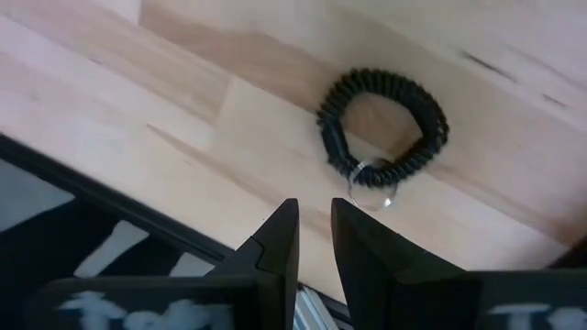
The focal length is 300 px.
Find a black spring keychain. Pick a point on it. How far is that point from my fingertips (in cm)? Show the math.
Where the fingertips would meet: at (321, 213), depth ≈ 10.9 cm
Black spring keychain: at (386, 83), depth ≈ 11.3 cm
Forward = object depth - fingertip depth = 11.3 - 10.9 = 0.4 cm
Right of the fingertips ≈ 2.5 cm
Down from the fingertips ≈ -4.9 cm
Straight-line distance = √(forward² + right² + down²) = √(0.4² + 2.5² + (-4.9)²) = 5.5 cm
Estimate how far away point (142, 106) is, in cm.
14.7
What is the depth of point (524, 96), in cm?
11.0
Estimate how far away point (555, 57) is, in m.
0.103
